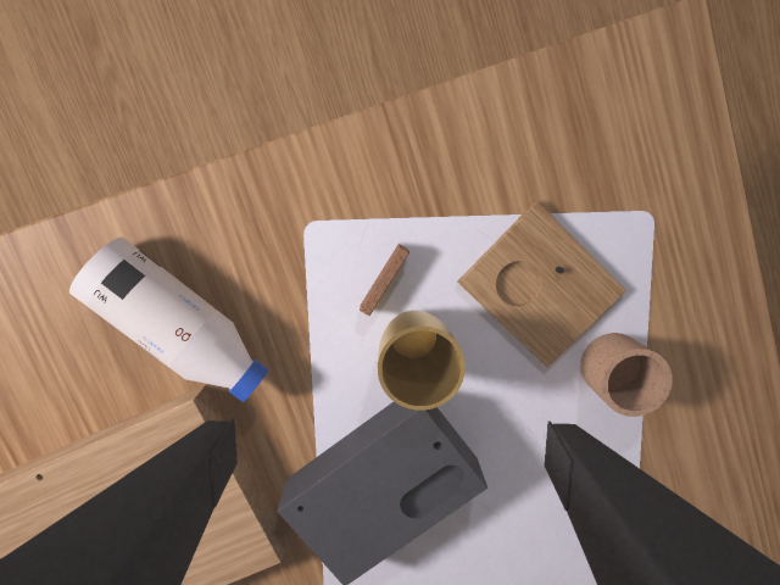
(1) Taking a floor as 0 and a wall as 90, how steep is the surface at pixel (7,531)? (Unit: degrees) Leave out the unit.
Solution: 0
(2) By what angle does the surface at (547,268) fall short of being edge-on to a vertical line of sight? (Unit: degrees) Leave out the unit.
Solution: 90
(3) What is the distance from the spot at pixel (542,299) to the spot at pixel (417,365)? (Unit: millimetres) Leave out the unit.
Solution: 108
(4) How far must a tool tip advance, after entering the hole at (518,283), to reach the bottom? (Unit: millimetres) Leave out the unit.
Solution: 6
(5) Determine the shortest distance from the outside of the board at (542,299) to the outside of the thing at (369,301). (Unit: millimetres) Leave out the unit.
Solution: 45
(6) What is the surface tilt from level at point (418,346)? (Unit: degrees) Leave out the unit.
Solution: 0
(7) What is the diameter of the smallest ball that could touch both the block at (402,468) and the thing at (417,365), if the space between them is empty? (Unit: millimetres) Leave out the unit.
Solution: 13
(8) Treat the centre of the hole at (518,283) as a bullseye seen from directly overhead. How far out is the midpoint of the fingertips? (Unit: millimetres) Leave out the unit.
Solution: 105
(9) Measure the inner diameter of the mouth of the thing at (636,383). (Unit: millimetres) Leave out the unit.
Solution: 42
